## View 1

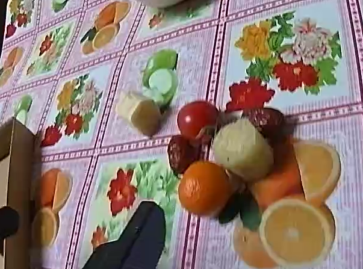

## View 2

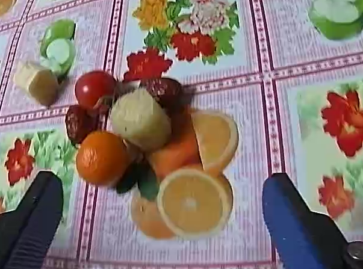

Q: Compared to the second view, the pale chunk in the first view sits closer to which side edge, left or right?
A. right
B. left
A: A
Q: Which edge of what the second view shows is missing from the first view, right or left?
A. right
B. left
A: A
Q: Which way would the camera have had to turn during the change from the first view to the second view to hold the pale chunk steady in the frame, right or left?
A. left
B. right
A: A
